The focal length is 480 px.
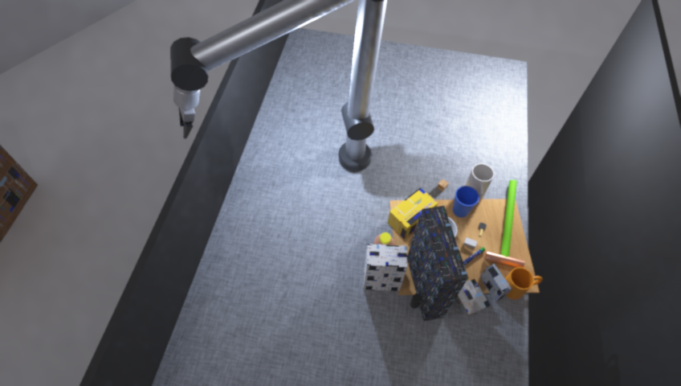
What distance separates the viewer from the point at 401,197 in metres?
1.555

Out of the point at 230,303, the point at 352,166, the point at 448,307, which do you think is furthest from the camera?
the point at 352,166

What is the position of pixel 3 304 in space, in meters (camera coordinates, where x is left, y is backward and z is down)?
(1.614, -2.305, 0.533)

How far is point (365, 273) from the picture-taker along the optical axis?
1.291 meters

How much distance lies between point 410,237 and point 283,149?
53.0cm

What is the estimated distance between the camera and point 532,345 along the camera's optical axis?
2042 millimetres

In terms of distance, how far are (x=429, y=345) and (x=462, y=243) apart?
334 millimetres

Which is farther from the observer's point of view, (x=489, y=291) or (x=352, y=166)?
(x=352, y=166)

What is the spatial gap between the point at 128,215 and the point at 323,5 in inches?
76.61

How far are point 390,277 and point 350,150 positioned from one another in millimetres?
454

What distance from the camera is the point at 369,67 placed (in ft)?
4.095

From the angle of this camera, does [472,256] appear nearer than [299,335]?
No

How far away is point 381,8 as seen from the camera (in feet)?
3.624

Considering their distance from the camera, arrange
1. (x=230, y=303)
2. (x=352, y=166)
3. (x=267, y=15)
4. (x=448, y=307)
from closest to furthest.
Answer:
(x=267, y=15)
(x=448, y=307)
(x=230, y=303)
(x=352, y=166)

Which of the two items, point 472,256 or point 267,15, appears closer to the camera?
point 267,15

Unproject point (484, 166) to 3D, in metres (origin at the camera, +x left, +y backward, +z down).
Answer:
(-0.449, -1.497, -0.081)

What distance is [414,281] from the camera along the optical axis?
1376mm

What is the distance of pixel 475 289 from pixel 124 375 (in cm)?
92.0

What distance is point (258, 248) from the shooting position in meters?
1.451

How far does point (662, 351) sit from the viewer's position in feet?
3.823

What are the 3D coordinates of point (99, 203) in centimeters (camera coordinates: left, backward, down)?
(130.9, -261.0, 5.9)

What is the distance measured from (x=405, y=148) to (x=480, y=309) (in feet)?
1.972

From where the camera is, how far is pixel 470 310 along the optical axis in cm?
132.7
